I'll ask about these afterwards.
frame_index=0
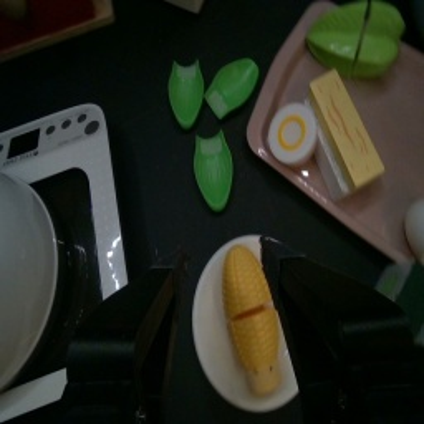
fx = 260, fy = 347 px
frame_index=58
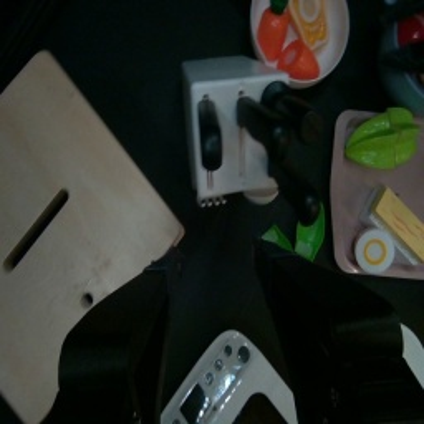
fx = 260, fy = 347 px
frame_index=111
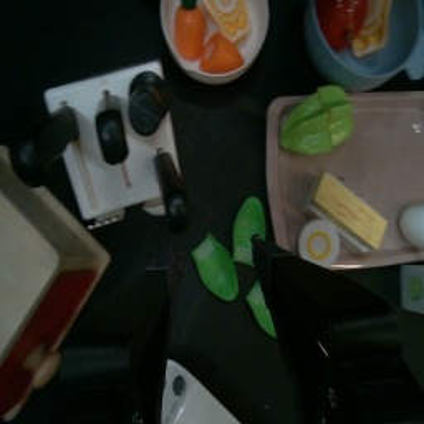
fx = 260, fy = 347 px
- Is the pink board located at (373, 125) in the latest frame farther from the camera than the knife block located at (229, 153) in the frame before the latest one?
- Yes
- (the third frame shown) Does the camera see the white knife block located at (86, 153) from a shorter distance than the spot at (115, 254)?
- Yes
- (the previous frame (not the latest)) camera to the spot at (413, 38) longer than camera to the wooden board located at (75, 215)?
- Yes
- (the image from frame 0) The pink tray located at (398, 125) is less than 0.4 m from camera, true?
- Yes
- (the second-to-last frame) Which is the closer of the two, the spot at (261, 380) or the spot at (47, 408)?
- The spot at (47, 408)
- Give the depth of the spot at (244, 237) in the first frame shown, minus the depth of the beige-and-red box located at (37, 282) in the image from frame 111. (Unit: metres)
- 0.061 m
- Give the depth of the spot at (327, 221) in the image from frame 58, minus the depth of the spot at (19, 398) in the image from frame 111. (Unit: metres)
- 0.078 m
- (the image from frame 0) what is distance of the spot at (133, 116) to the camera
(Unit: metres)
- 0.262 m
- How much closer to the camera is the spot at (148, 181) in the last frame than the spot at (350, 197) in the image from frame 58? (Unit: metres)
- 0.142 m
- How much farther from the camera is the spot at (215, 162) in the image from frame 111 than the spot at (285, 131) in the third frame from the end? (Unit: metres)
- 0.068 m
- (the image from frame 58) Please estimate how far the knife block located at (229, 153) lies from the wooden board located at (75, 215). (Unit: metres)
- 0.121 m
